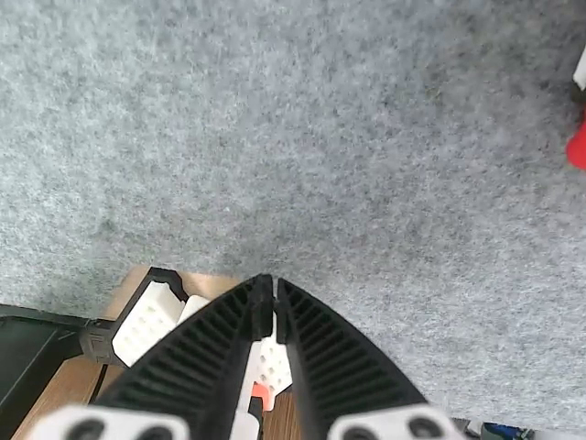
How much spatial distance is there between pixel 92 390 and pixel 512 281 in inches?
10.92

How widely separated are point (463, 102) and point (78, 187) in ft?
0.585

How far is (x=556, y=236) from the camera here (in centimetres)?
18.7

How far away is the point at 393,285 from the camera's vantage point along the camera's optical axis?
8.42 inches

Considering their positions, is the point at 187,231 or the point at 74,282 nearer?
the point at 187,231

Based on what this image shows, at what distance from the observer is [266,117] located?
0.171m

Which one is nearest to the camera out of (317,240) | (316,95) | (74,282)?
(316,95)

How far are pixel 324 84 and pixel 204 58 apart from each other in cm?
4.8

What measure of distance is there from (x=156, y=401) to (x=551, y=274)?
189 mm

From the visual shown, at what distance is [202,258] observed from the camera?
8.51 inches

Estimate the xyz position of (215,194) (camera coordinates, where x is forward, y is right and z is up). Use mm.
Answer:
(195, -41, 12)

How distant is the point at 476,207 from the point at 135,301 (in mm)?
188

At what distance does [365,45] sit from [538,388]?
22.1 centimetres

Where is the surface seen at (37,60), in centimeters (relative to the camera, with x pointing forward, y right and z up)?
(16.8, -10.8, 6.5)

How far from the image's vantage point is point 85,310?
0.252 meters

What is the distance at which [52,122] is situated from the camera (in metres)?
0.183

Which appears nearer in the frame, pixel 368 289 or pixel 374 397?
pixel 374 397

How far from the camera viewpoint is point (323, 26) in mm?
149

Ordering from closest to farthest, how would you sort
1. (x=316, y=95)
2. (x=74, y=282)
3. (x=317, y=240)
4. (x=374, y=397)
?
(x=374, y=397), (x=316, y=95), (x=317, y=240), (x=74, y=282)

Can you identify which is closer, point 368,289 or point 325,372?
point 325,372

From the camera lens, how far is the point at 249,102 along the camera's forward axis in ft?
0.551

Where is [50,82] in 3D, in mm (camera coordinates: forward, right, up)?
(173, -105, 58)

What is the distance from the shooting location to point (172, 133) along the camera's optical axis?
180 millimetres
